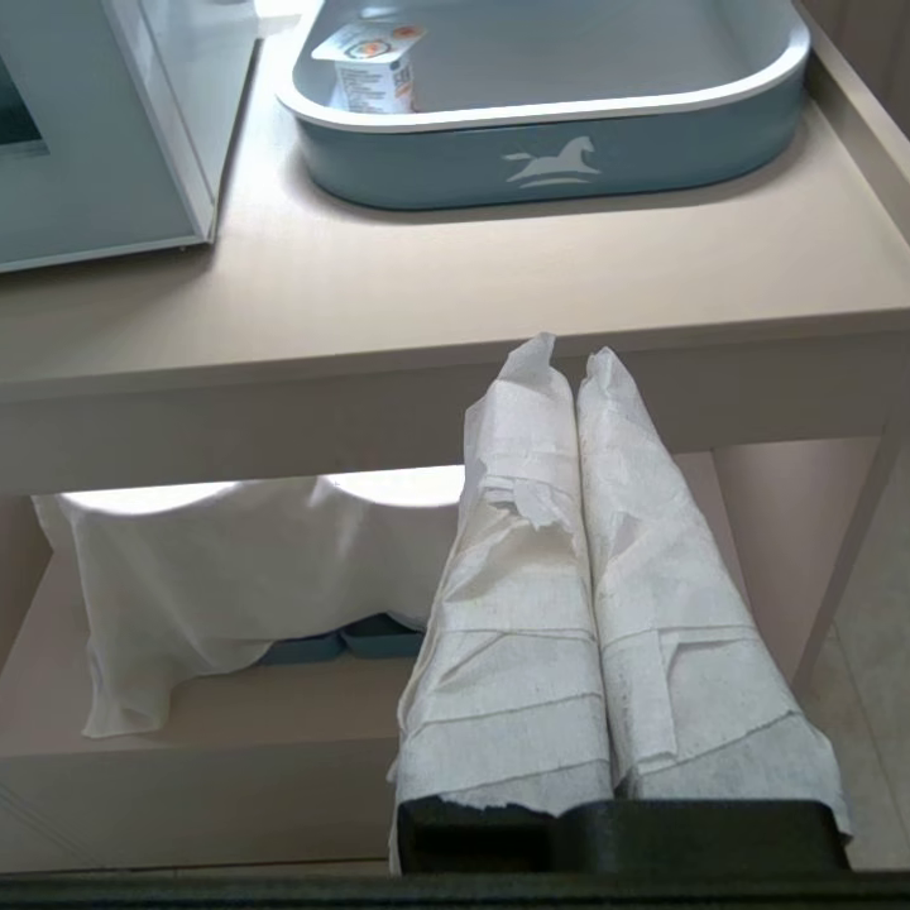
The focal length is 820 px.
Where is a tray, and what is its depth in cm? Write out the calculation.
Location: (522, 111)
Endpoints: (283, 104), (800, 104)
Size in the image = 800 - 283 = 517 px
Actual size ≈ 31.7 cm
Distance = focal length * actual size / size in the image = 820 * 31.7 / 517 = 50.3 cm
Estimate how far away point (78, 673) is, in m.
0.878
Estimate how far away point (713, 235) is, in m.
0.467
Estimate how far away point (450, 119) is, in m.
0.473
